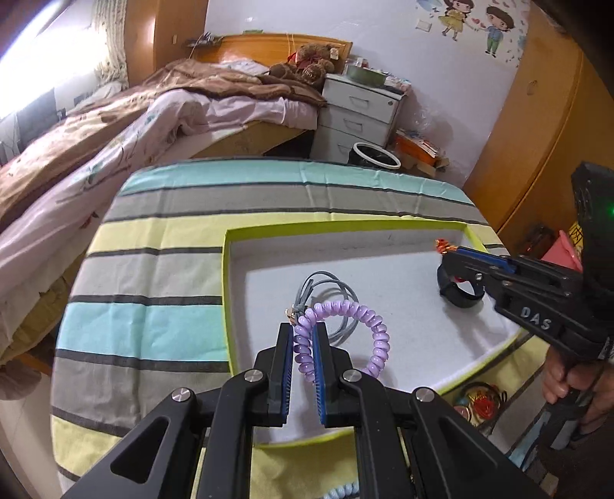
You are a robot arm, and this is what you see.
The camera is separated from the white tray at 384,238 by 224 mm.
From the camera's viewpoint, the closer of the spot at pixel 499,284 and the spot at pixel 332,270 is the spot at pixel 499,284.
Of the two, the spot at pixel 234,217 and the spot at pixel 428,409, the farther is the spot at pixel 234,217.
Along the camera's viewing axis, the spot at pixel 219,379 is 133 mm out.
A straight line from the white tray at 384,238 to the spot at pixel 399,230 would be 19 mm long.
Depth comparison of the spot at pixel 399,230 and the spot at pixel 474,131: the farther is the spot at pixel 474,131.
